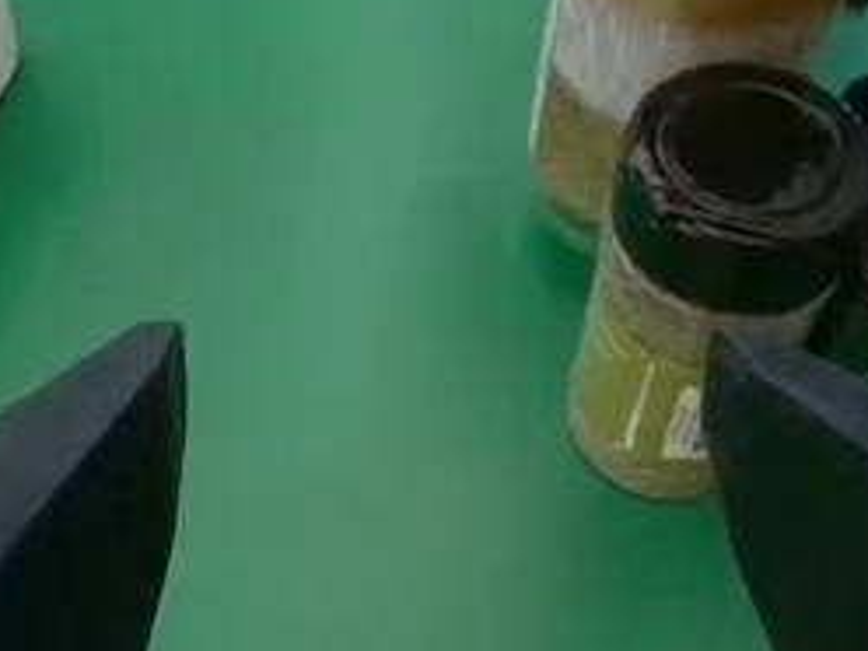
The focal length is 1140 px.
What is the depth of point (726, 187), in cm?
19.4
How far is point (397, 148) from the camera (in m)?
0.34
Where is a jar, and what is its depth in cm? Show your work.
Pixel: (743, 169)
Endpoints: (600, 258), (822, 306)
Apparent span = √((822 − 600)² + (306 − 258)²) = 227 px
True span ≈ 4.0 cm
Distance from the camera = focal length × true span ÷ apparent span = 1140 × 4.0 ÷ 227 = 20.1 cm
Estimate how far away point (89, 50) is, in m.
0.38
